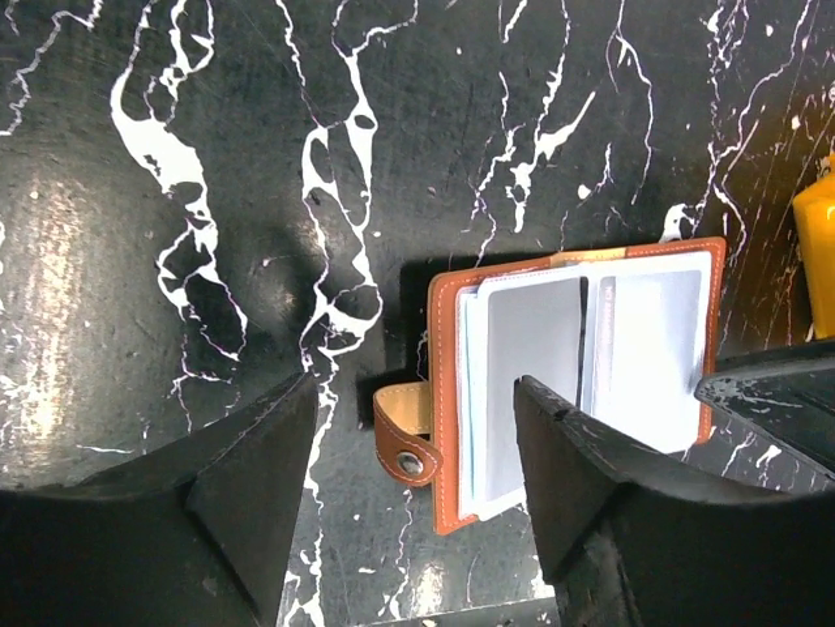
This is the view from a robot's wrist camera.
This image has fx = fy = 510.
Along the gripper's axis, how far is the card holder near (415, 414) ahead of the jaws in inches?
0.6 inches
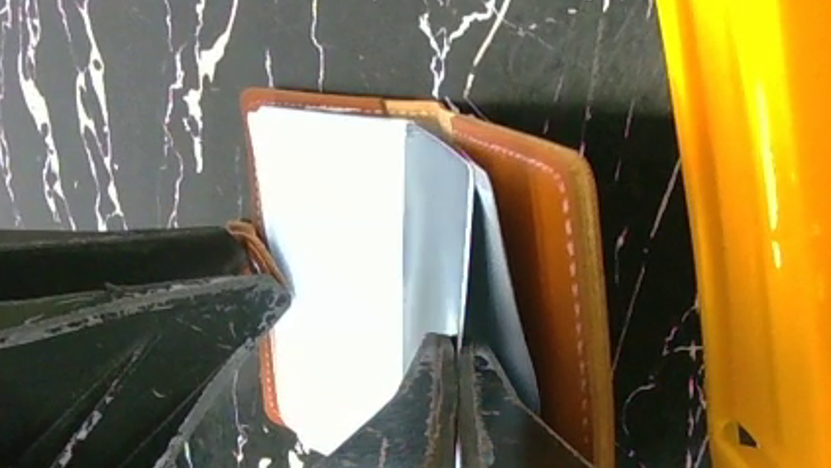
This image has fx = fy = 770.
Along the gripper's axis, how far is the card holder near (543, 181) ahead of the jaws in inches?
0.9 inches
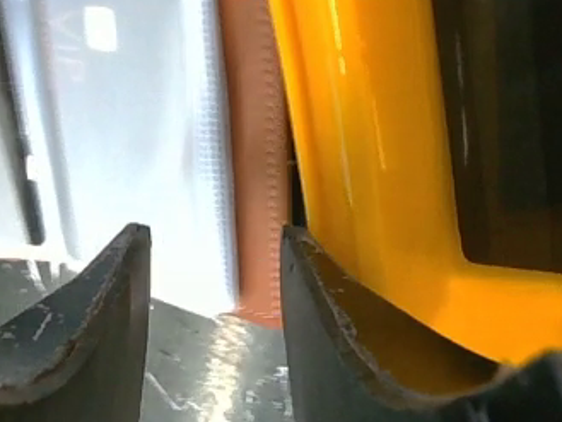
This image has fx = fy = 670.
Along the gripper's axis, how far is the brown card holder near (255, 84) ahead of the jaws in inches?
1.3 inches
